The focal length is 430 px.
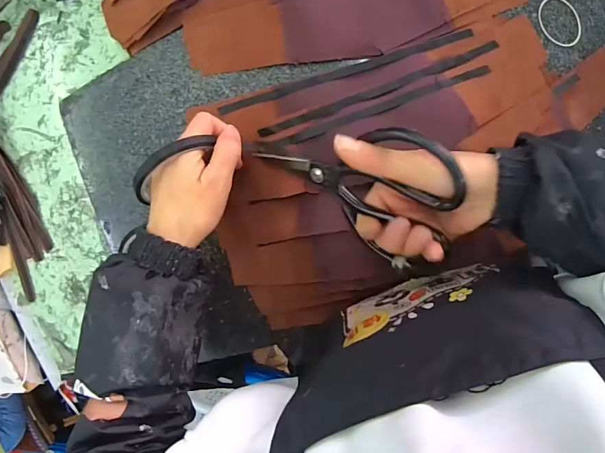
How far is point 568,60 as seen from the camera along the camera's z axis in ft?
1.094

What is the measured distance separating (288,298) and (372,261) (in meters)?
0.090

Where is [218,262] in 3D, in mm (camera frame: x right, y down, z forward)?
(-83, 37, 420)

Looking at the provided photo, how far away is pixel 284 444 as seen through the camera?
24.8 centimetres

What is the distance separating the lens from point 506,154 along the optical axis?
0.263m

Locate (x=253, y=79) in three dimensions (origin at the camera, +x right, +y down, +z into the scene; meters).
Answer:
(-0.045, -0.136, 0.378)

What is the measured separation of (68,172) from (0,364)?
0.344 meters

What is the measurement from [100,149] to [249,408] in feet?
0.990

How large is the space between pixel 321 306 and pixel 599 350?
27.1 centimetres

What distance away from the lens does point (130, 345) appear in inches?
11.09

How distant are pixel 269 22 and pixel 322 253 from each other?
0.215 m

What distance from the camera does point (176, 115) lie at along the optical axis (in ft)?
1.293

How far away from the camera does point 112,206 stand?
0.425m

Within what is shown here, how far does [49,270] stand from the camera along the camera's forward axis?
1.609 feet

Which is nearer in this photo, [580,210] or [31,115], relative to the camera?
[580,210]

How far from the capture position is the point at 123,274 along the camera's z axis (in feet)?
0.943

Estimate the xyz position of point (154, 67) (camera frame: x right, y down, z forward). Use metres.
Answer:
(-0.146, -0.158, 0.385)

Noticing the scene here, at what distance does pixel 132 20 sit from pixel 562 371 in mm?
460

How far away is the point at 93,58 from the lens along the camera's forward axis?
42.2 cm
